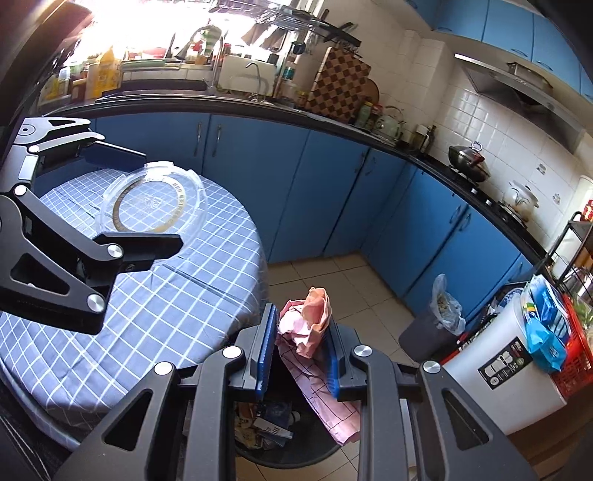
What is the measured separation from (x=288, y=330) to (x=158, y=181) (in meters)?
0.142

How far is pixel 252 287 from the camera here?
1.018 feet

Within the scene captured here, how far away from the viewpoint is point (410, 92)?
1219mm

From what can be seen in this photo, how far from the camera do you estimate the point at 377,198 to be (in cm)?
124.9

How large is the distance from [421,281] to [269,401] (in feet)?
3.580

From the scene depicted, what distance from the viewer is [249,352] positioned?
8.1 cm

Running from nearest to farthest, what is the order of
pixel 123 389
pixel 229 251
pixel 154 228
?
pixel 154 228
pixel 123 389
pixel 229 251

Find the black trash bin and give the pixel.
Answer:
(289,448)

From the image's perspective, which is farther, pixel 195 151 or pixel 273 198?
pixel 273 198

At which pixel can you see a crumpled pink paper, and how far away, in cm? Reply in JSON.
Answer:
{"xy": [310, 318], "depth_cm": 9.0}

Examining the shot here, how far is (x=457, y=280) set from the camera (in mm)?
971

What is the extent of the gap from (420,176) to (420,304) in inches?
29.11

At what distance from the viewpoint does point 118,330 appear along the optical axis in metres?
0.191

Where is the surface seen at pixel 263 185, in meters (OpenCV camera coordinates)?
(-0.126, -0.255, 0.847)

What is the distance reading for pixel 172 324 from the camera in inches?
8.93

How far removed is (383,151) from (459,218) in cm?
52.2

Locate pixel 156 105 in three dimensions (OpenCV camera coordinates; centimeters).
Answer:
(-40.1, -41.9, 46.0)

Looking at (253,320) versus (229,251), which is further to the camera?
(229,251)

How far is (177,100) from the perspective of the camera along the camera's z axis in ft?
1.599
